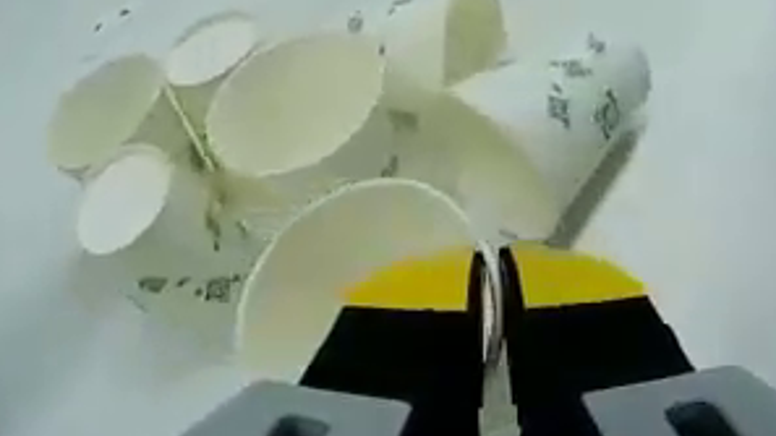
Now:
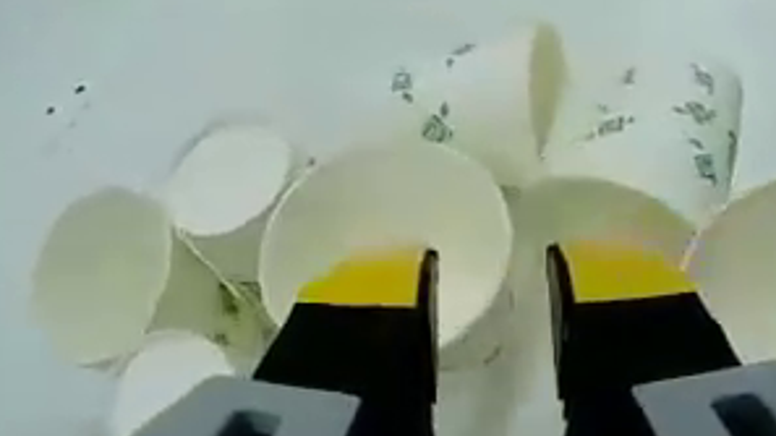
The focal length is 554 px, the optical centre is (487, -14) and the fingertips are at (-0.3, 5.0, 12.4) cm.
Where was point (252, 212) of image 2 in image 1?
[214, 73]
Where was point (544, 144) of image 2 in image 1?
[452, 84]
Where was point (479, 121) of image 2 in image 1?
[402, 52]
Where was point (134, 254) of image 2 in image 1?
[130, 97]
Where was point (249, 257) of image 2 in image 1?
[204, 105]
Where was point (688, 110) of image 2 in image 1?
[562, 65]
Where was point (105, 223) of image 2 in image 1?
[116, 80]
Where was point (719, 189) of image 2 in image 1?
[575, 131]
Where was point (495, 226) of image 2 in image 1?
[380, 137]
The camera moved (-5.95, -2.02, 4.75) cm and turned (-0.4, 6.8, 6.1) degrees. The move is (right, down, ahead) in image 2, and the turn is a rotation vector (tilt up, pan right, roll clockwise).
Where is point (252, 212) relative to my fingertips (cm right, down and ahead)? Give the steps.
Same point in image 1: (214, 73)
Lens distortion: noticeable, but triangulation still works here
Corrected for the turn = (214, 73) rotated by (0.4, -6.8, -6.1) degrees = (139, 109)
Disparity in x = 139 − 252 = -113 px
Pixels from centre = 139 − 487 = -348 px
Depth = (focal length × move right − pixels from centre × move ahead) ÷ disparity = (554 × (-5.95) − (-348) × 4.75) ÷ (-113) = (-3296.3 − (-1653)) ÷ (-113) = -1643.3 ÷ (-113) = 14.5 cm
Right of the camera ≈ -7.1 cm
Down from the camera ≈ 6.8 cm
Offset = (right, down, depth) − fingertips = (-7.1, 6.8, 14.5) − (-0.3, 5.0, 12.4) = (-6.8, 1.8, 2.1) cm
Would the fingertips close on that exact spot? no
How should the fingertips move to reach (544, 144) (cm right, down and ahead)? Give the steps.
Same point in image 1: (452, 84)
Lens distortion: small
Corrected for the turn = (452, 84) rotated by (0.4, -6.8, -6.1) degrees = (396, 88)
Disparity in x = 396 − 544 = -148 px
Pixels from centre = 396 − 487 = -91 px
Depth = (focal length × move right − pixels from centre × move ahead) ÷ disparity = (554 × (-5.95) − (-91) × 4.75) ÷ (-148) = (-3296.3 − (-432.25)) ÷ (-148) = -2864.05 ÷ (-148) = 19.4 cm
Right of the camera ≈ 2.1 cm
Down from the camera ≈ 5.7 cm
Offset = (right, down, depth) − fingertips = (2.1, 5.7, 19.4) − (-0.3, 5.0, 12.4) = (2.4, 0.7, 7.0) cm
Would the fingertips close on that exact spot? no
